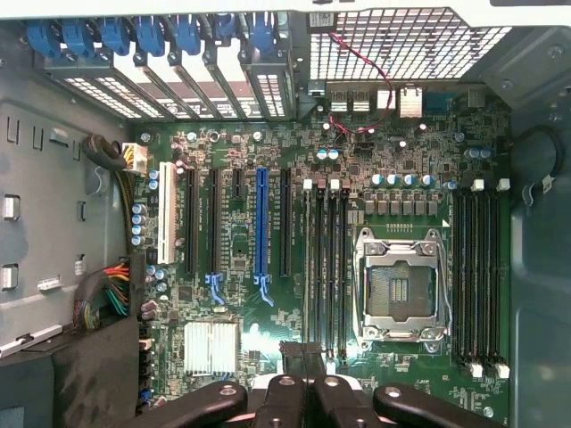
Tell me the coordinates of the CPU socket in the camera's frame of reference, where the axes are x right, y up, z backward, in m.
(0.096, -0.066, -0.295)
